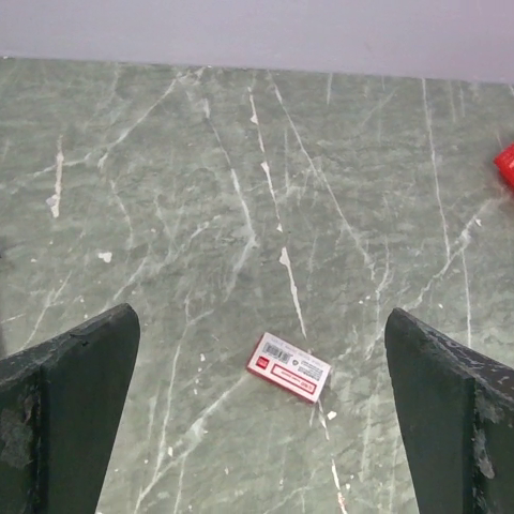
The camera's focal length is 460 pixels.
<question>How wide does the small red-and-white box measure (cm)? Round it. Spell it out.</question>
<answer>four centimetres</answer>
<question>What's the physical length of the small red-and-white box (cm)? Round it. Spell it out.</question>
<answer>seven centimetres</answer>
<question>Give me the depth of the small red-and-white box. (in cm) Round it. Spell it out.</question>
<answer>forty-two centimetres</answer>
